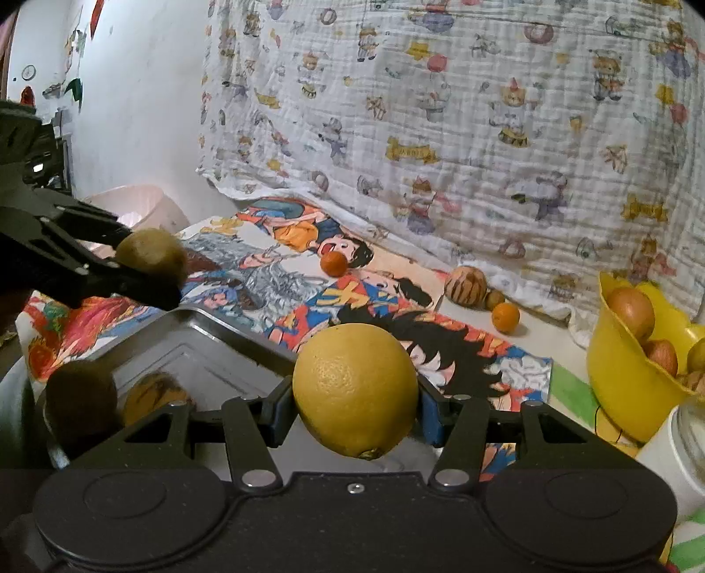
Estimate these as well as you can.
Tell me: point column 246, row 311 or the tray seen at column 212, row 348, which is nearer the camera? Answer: the tray seen at column 212, row 348
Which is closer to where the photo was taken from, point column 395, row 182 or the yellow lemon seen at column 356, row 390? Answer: the yellow lemon seen at column 356, row 390
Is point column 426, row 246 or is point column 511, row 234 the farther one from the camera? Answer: point column 426, row 246
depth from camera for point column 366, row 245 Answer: approximately 18.8in
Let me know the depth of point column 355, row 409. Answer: approximately 4.3in
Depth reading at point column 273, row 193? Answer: approximately 21.7in
